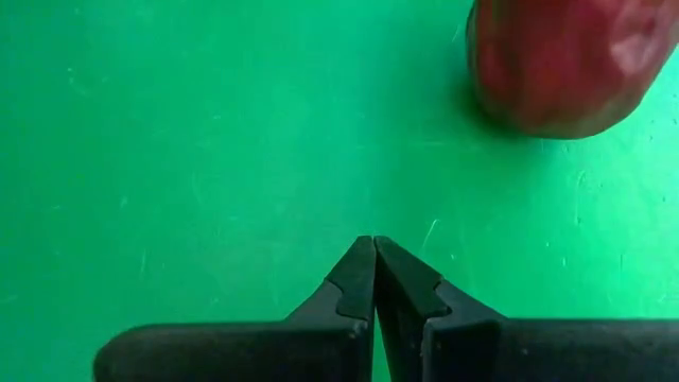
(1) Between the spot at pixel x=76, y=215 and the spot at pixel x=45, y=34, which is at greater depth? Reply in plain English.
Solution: My answer is the spot at pixel x=45, y=34.
